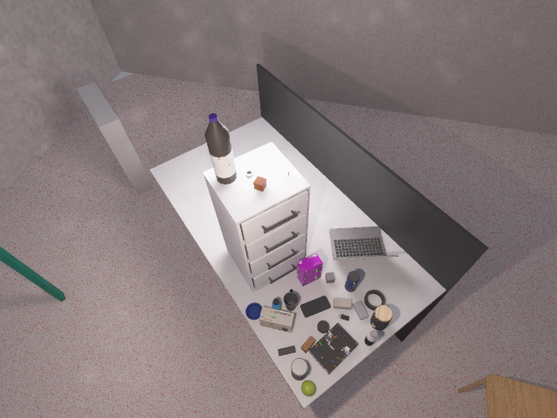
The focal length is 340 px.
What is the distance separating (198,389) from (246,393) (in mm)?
339

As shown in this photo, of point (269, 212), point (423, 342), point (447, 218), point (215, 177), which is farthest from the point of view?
point (423, 342)

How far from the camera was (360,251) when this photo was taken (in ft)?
6.29

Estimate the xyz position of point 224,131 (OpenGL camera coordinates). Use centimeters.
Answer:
(-19.1, 27.8, -121.7)

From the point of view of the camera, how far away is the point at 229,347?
8.370 ft

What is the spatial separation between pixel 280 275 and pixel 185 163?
1.10 metres

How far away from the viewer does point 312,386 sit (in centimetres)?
148.3

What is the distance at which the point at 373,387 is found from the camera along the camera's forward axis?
92.92 inches

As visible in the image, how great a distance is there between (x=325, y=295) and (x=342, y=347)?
269 millimetres

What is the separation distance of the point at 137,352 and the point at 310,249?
5.315 feet

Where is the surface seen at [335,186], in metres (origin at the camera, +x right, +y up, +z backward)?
(0.371, 0.145, -2.217)

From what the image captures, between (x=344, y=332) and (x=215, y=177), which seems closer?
(x=215, y=177)

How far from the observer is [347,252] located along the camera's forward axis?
6.284 ft

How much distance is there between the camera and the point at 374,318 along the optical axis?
160.3cm

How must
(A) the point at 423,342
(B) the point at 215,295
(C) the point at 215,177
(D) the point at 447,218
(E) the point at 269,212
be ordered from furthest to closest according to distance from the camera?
(B) the point at 215,295
(A) the point at 423,342
(D) the point at 447,218
(C) the point at 215,177
(E) the point at 269,212

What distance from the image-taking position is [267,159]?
1.47 meters

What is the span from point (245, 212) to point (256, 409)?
1.68 m

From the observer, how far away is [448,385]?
235.4 cm

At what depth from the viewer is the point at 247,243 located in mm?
1405

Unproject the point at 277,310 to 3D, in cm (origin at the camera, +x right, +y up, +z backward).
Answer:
(-0.6, -49.0, -164.5)

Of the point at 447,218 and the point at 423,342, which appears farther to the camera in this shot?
the point at 423,342

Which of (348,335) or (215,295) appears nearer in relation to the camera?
(348,335)

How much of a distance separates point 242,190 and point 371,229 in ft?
3.12
